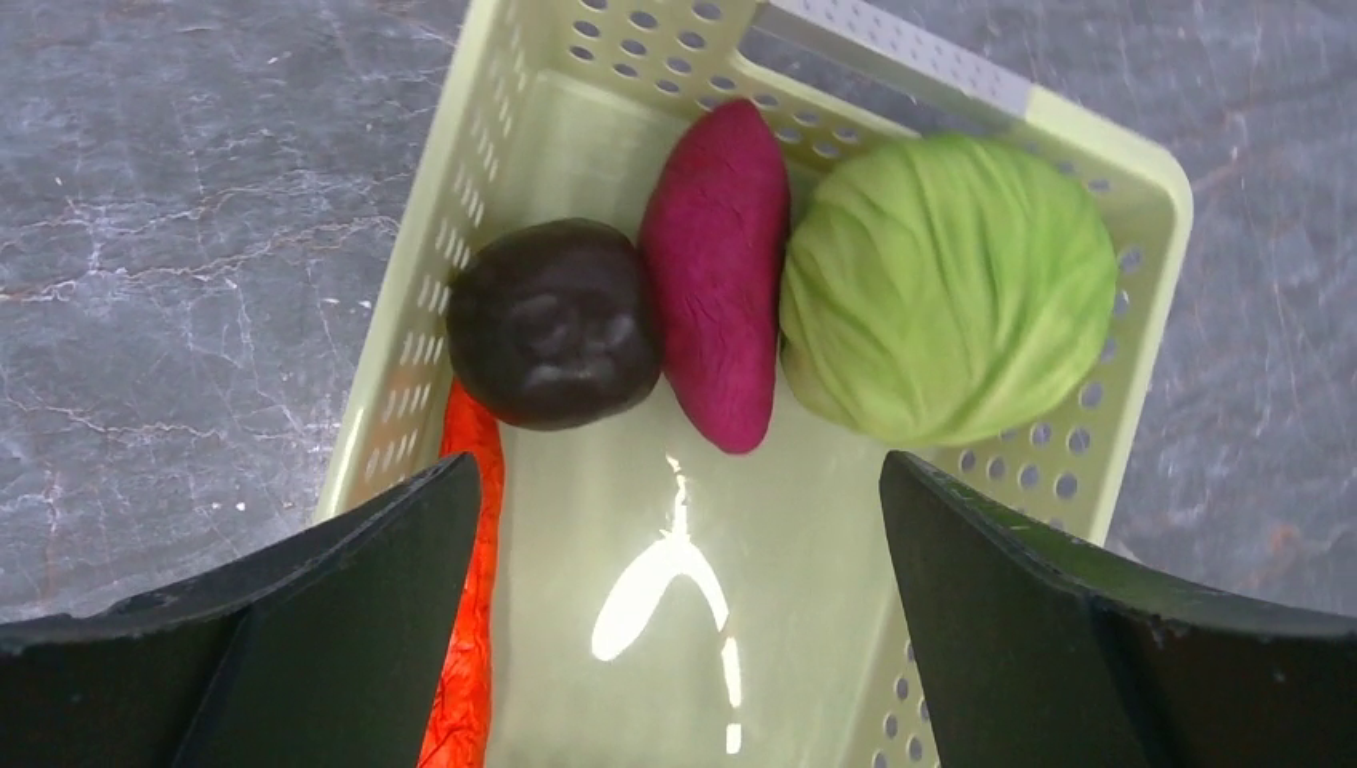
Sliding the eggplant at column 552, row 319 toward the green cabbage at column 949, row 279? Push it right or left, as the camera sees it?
Right.

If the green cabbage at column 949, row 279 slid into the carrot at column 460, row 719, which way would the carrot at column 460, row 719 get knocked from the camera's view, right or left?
Left.

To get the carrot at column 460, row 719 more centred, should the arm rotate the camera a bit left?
Yes.

